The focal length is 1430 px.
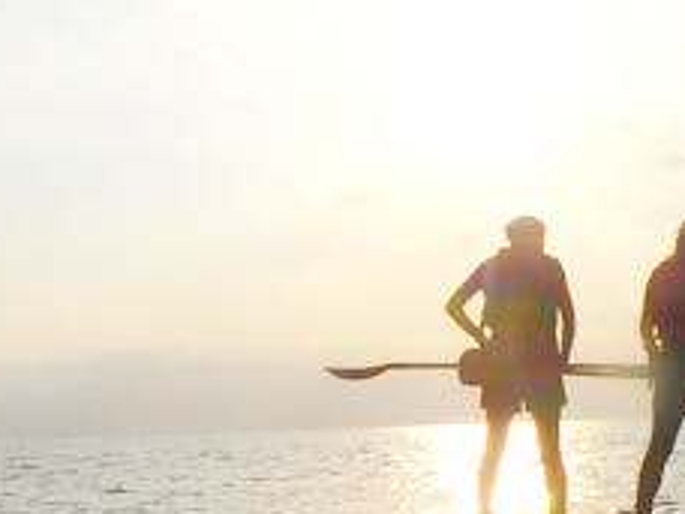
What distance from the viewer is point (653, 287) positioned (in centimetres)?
1363

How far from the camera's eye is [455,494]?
41.1 metres

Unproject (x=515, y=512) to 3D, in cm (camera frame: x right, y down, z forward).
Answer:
(360, 533, 2988)

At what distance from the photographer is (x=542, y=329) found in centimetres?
1444

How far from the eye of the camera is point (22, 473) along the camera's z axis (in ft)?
241

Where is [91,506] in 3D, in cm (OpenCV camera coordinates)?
(-638, 649, 3925)

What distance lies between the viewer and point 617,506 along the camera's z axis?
97.1ft

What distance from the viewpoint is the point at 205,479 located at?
55.7m

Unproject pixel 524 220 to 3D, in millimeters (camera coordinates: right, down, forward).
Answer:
(1836, -357, 14424)

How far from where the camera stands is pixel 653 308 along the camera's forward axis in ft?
44.7

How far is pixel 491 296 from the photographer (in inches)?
572

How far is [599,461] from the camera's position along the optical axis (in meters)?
66.1
